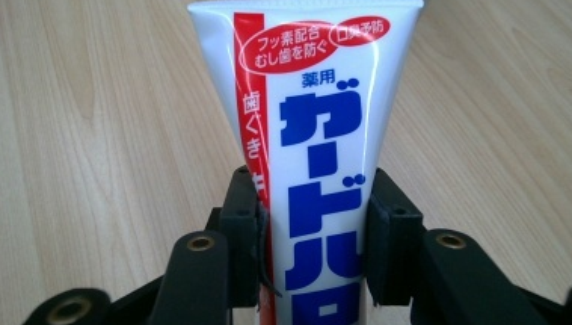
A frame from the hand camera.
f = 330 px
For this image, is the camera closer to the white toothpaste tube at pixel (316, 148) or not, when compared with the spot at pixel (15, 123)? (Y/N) Y
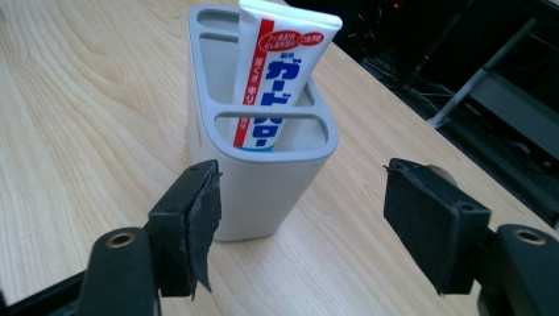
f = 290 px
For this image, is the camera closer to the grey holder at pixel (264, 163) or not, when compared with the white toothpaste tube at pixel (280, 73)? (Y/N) Y
